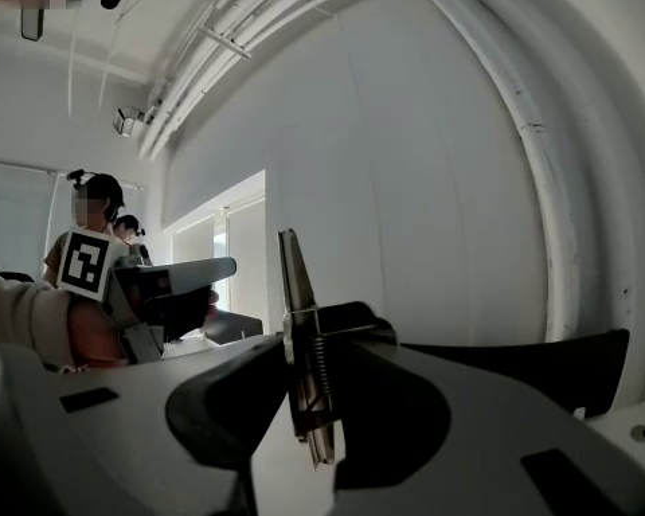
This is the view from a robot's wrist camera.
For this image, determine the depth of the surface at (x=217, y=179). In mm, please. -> ~1300 mm
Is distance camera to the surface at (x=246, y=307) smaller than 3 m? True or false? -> true
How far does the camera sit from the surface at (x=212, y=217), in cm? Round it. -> ~155 cm
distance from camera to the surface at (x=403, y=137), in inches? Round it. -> ~25 in
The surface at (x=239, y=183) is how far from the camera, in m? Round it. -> ~1.13 m
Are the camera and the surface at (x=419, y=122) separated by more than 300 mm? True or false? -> true
